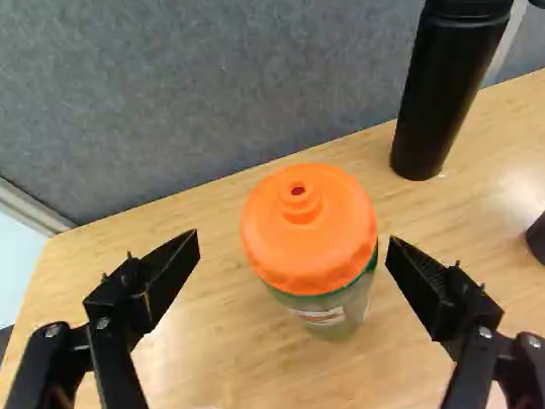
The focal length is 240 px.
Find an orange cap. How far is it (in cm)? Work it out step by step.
Location: (308, 235)
Opposite edges: (242, 242), (373, 216)
Size in the image = sqrt((373 - 242)^2 + (242 - 216)^2) = 134 px
Actual size ≈ 6.3 cm
Depth = focal length * actual size / size in the image = 240 * 6.3 / 134 = 11.3 cm
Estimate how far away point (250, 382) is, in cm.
23.8
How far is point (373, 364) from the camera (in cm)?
22.9
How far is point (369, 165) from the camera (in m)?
0.39
